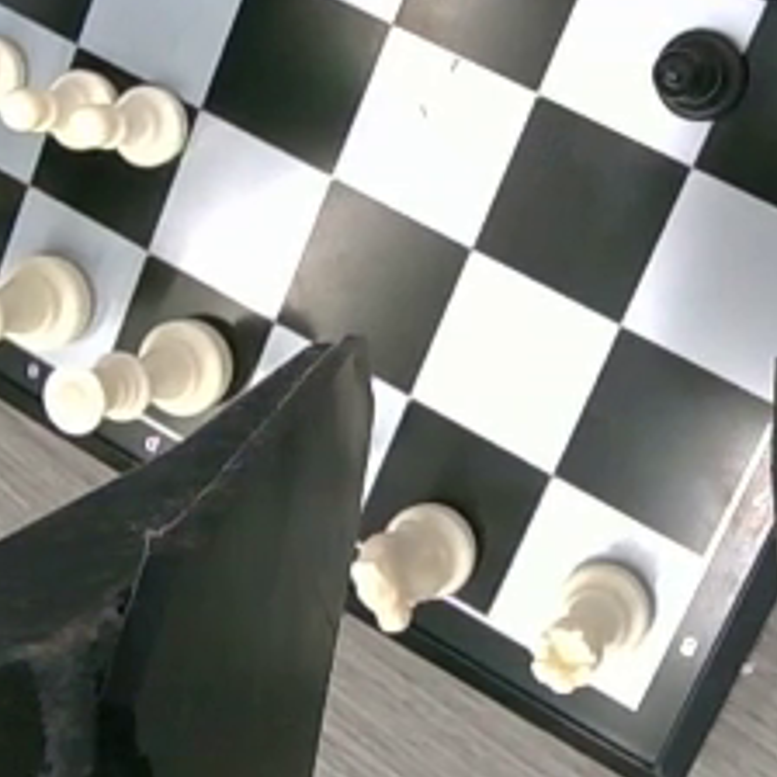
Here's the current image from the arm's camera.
Prompt: Suppose the right side of the image were blacked out. Would the square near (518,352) be hidden?
[1] no [2] yes
Response: 2

Prompt: If you cut the photo in half but wanted to keep the square, which half would you keep, left or right?
[1] right [2] left
Response: 1

